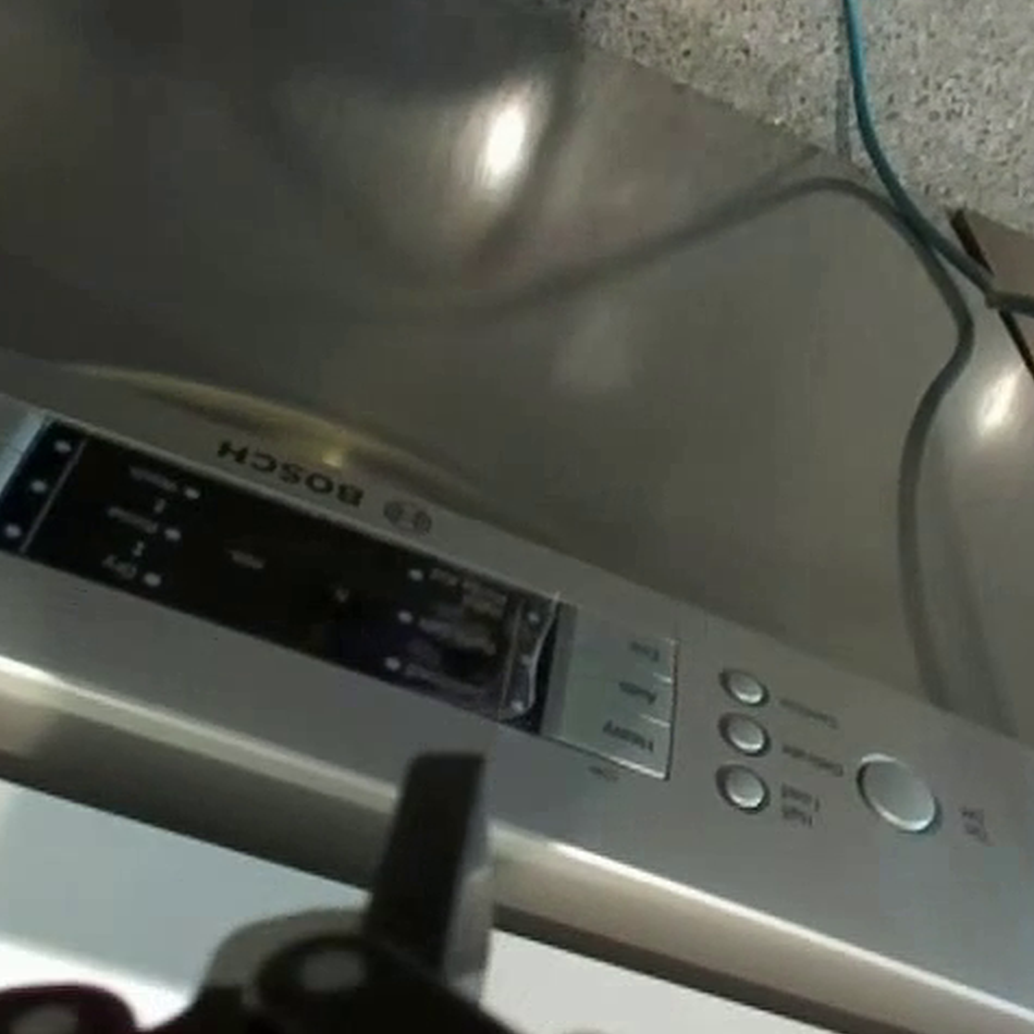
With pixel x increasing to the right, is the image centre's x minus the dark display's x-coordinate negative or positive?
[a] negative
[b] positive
b
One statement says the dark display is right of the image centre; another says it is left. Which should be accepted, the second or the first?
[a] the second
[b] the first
a
